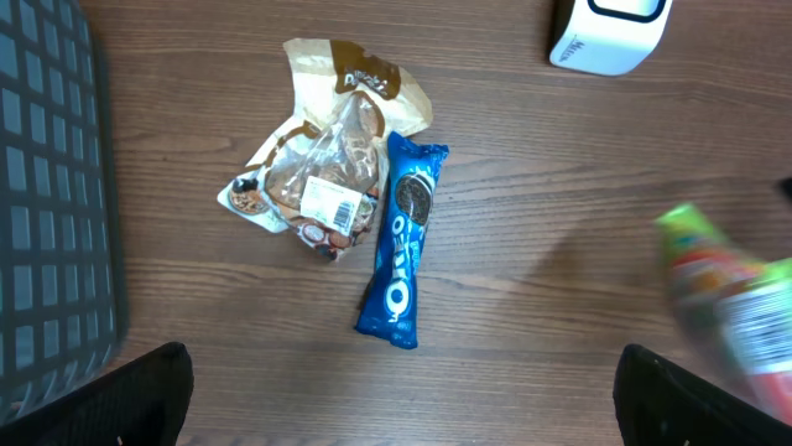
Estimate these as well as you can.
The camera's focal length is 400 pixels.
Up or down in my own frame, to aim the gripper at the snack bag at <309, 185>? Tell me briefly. You'd move down.
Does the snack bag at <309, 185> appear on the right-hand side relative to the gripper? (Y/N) N.
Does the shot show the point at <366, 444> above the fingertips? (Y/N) N.
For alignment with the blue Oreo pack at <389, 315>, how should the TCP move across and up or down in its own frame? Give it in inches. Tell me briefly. Move 0.3 in to the left and 6.3 in down.
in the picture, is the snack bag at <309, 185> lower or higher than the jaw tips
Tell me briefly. In the picture, the snack bag at <309, 185> appears higher than the jaw tips.
